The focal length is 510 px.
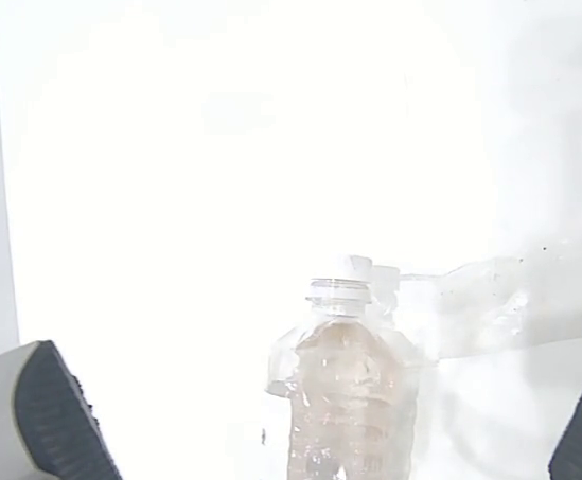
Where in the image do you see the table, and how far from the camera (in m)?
(305, 9), 0.304 m

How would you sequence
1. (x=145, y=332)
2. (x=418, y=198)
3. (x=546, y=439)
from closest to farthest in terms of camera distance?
(x=546, y=439)
(x=418, y=198)
(x=145, y=332)

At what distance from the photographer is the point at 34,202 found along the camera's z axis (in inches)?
14.29

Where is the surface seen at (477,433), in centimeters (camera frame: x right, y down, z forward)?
(9.5, 9.6, 23.8)

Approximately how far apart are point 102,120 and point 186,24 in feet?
0.256

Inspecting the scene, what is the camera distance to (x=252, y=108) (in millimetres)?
309

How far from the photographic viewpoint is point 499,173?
0.254 meters

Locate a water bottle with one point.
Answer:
(330,476)

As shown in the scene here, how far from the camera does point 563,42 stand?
0.251 meters

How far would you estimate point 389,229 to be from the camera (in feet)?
0.886

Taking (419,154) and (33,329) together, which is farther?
(33,329)

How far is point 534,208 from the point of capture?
0.245 metres

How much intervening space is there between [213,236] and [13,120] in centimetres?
17.7

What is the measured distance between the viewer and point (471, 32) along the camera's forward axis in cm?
26.9

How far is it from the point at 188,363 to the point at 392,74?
198mm

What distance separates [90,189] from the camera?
1.137ft

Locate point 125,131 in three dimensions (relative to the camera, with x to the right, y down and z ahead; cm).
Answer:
(-10.2, -6.5, 34.0)

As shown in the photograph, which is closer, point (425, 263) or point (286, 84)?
point (425, 263)

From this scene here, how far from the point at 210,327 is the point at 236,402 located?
0.047m
